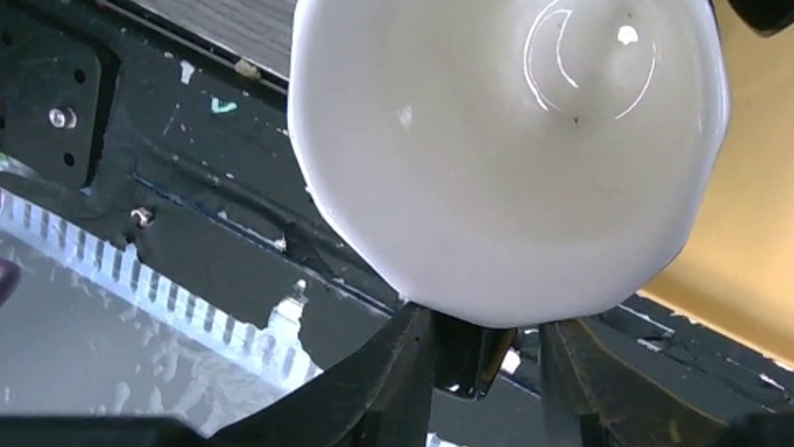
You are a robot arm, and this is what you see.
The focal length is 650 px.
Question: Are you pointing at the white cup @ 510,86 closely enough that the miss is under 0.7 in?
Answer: no

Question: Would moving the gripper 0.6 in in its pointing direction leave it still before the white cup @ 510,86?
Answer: yes

